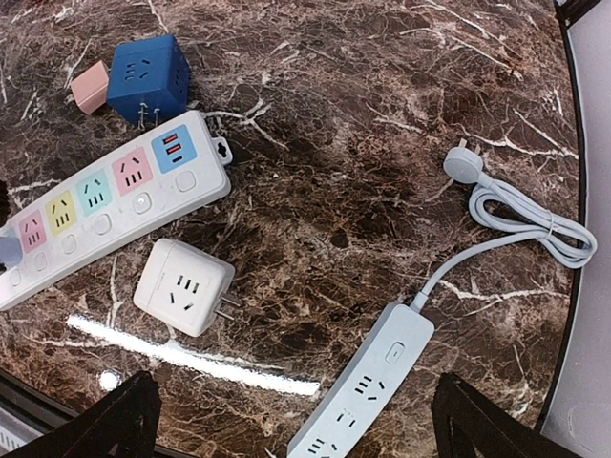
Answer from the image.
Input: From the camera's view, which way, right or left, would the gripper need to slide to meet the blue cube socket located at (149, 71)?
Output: left
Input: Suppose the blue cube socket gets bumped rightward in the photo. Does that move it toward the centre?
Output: yes
